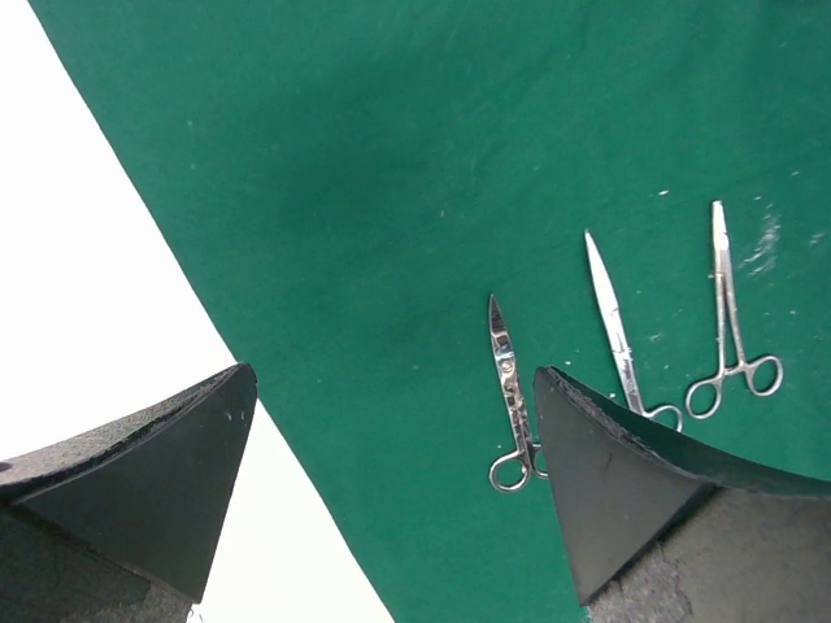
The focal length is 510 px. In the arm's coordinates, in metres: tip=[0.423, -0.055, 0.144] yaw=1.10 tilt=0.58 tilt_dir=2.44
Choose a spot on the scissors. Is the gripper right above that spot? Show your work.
Scissors: pixel (722, 265)
Where the gripper would land: (372, 277)
Gap right in the picture ≈ 0.202 m
Gap up in the picture ≈ 0.000 m
Picture right, in the arm's axes = (cos(yaw), sin(yaw)) = (cos(1.10), sin(1.10)) = (0.454, 0.891)
Picture up, in the arm's axes = (-sin(yaw), cos(yaw)) = (-0.891, 0.454)
Move = gap right * picture right + gap up * picture up = 0.202 * (0.454, 0.891) + 0.000 * (-0.891, 0.454) = (0.092, 0.180) m
Goal = tip + move = (0.423, -0.055) + (0.092, 0.180) = (0.515, 0.125) m
Length of the move = sqrt(0.092^2 + 0.180^2) = 0.202 m
Lined up (within 0.02 m)? 0.202 >= 0.02, so no
